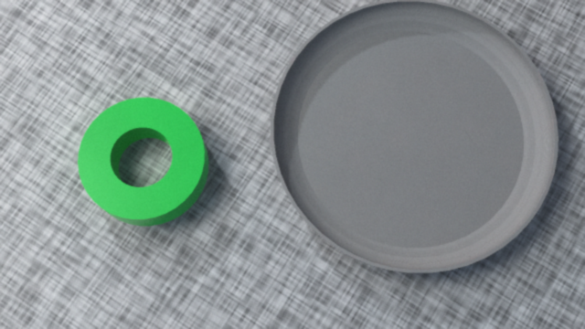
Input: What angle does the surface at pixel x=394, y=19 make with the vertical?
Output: 60 deg.
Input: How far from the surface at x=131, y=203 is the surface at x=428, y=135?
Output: 16.0 centimeters.
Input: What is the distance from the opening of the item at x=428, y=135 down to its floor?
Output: 1.2 centimeters.
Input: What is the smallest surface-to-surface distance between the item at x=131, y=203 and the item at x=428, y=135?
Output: 3.4 centimeters.
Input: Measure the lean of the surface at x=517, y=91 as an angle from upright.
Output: 65 deg.
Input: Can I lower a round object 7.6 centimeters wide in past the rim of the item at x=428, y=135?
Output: Yes.
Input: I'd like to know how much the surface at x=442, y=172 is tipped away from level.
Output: 0 deg.
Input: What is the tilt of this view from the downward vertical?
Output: 15 deg.
